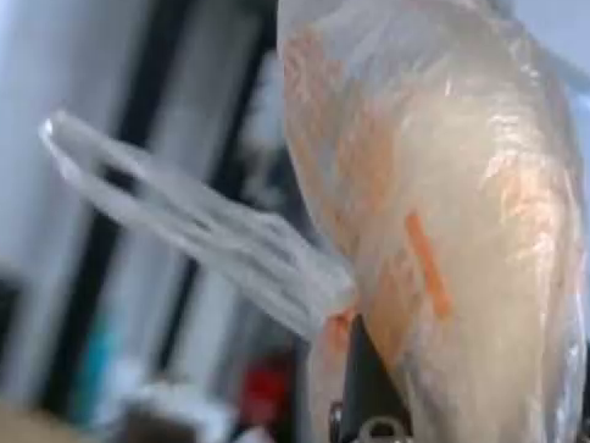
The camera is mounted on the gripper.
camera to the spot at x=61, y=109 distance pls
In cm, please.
80.4 centimeters

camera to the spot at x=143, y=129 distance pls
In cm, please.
77.6 centimeters

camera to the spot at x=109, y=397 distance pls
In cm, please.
108.5 centimeters

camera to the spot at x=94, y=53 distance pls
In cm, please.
82.1 centimeters

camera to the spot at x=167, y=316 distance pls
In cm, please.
141.9 centimeters

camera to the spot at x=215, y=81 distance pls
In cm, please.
126.6 centimeters

